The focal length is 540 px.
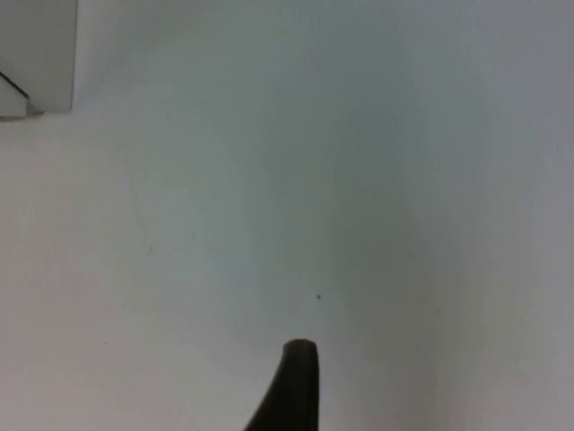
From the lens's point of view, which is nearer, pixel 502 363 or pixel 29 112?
pixel 502 363

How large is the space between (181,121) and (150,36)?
0.07 meters

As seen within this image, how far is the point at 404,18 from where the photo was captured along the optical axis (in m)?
0.38

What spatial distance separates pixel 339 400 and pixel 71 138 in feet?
0.81

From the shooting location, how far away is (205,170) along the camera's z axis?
365 mm

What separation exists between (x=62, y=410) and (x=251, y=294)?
0.13 meters

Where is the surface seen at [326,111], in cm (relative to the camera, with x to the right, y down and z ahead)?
(2.7, -8.1, 36.9)

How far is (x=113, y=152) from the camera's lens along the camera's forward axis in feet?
1.22

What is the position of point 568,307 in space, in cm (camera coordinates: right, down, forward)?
(16.9, 4.6, 33.1)

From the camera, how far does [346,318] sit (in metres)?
0.34

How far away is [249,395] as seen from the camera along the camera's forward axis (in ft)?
1.08

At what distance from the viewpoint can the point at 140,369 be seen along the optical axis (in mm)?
338

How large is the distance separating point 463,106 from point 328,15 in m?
0.11

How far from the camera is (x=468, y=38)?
1.234 feet

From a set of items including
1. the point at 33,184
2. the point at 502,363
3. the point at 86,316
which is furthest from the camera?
the point at 33,184

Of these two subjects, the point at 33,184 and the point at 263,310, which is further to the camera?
the point at 33,184

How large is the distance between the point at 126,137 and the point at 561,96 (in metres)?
0.29

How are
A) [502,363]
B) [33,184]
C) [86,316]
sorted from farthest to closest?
[33,184] > [86,316] > [502,363]

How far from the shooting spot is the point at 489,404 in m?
0.32

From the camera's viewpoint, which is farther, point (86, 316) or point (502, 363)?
point (86, 316)

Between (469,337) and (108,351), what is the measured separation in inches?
8.70

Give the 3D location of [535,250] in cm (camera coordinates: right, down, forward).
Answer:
(15.4, 1.2, 34.0)

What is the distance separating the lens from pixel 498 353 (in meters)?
0.33
